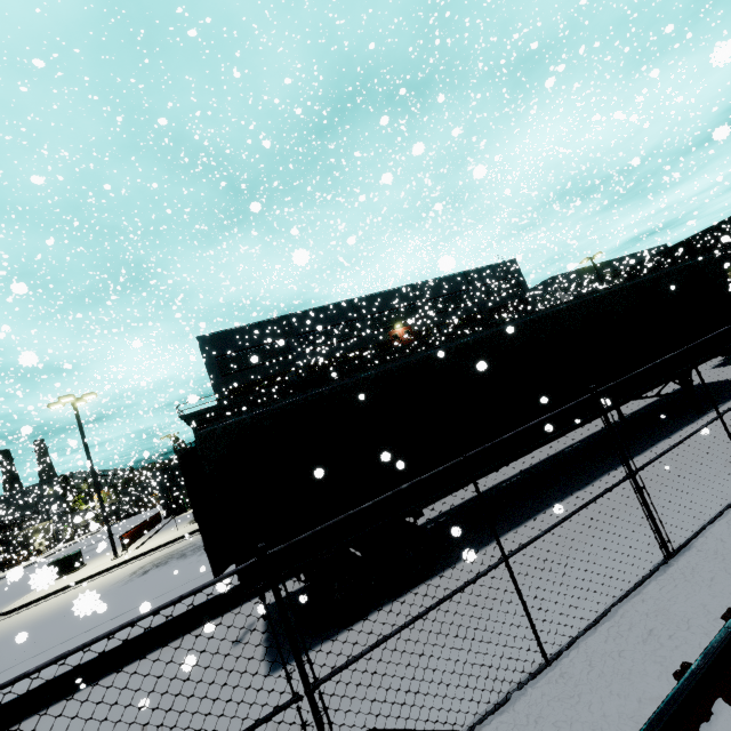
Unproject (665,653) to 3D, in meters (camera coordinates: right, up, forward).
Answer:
(2.45, -2.36, 2.99)

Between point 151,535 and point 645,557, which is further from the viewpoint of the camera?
point 151,535

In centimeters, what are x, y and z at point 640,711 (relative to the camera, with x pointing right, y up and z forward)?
(198, -249, 263)

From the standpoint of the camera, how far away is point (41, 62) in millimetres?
4879

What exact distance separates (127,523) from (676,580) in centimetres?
7421

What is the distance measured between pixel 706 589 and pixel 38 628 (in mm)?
19216

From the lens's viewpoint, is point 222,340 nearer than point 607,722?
No

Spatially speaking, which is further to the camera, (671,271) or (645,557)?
(671,271)

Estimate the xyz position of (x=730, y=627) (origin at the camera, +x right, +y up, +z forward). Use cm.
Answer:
(279, -201, 280)

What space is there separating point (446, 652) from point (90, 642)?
372cm

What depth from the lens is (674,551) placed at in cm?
426

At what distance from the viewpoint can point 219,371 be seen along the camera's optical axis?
34094 millimetres

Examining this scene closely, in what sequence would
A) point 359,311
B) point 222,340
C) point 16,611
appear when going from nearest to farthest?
1. point 16,611
2. point 222,340
3. point 359,311

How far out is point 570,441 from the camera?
11836 mm

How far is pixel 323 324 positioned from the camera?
38.7 metres

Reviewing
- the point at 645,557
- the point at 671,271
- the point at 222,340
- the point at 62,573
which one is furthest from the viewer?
the point at 222,340

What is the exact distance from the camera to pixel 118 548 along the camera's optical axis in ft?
85.9

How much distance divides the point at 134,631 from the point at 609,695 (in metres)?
9.65

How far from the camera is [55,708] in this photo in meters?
7.15

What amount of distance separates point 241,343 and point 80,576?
68.9ft

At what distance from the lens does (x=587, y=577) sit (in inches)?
178

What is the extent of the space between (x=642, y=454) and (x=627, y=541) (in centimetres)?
475

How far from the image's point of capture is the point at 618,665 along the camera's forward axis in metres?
3.09
